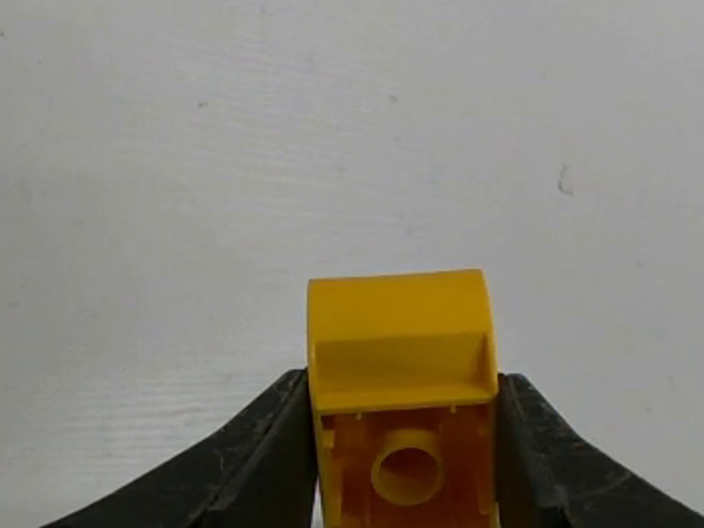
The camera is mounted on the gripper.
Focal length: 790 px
the spot at (546, 304) observed depth (millimeters) ... 350
the spot at (436, 342) depth (millimeters) ... 132
real distance the spot at (390, 117) to the spot at (436, 342) (millimeters) ... 240
nearest to cam (the spot at (374, 340)|the spot at (229, 245)) ... spot at (374, 340)
distant one of the spot at (147, 286), the spot at (538, 272) ... spot at (538, 272)
